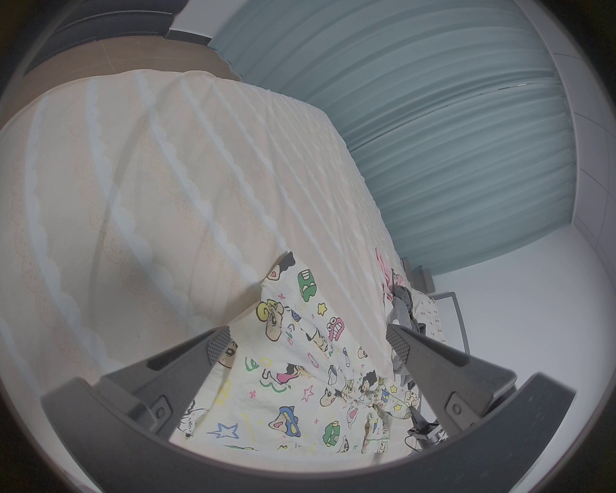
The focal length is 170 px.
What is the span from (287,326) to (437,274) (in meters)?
2.230

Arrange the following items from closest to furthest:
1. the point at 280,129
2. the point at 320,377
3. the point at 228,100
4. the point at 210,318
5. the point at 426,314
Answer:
the point at 210,318, the point at 320,377, the point at 228,100, the point at 280,129, the point at 426,314

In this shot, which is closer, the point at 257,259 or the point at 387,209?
the point at 257,259

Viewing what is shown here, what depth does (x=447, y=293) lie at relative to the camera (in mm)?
1419

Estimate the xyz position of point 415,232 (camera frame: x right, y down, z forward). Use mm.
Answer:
(1084, -139, 1485)

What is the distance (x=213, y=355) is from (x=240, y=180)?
210 mm

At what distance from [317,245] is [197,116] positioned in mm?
295

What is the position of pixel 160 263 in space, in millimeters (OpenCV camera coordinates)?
(-123, 14, 111)

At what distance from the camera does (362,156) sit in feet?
3.919

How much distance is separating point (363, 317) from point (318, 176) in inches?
15.44

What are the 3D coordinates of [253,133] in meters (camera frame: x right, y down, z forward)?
(-0.100, -0.211, 0.265)

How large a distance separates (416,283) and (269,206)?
1984 mm

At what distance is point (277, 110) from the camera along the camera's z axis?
0.376 m

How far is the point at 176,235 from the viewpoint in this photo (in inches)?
5.10

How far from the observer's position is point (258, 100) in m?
0.318

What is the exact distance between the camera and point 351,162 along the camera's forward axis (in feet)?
3.021

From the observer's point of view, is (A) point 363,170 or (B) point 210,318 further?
(A) point 363,170

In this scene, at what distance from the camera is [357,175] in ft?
3.119

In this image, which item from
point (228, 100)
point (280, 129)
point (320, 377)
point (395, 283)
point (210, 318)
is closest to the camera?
point (210, 318)

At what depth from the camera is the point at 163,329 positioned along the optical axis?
0.096 metres

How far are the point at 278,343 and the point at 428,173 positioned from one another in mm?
1554

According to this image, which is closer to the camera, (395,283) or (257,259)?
(257,259)

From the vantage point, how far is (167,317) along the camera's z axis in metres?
0.103
